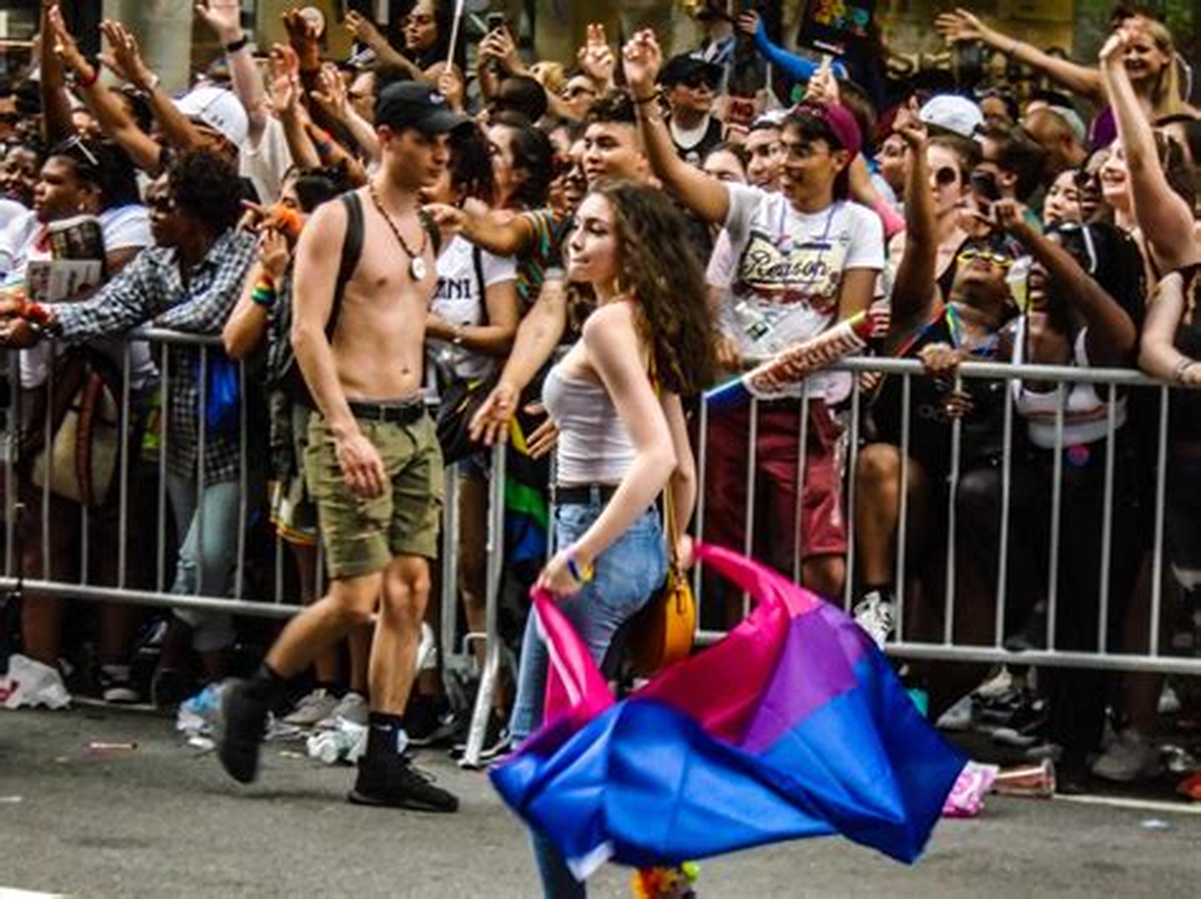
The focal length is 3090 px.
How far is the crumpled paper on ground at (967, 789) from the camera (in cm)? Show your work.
Endpoints: (984, 763), (957, 818)
Actual size: about 19.0 cm
Apparent size = sqrt((984 - 957)^2 + (818 - 763)^2) = 61 px
Depth = focal length * actual size / apparent size = 3090 * 19.0 / 61 = 962.5 cm
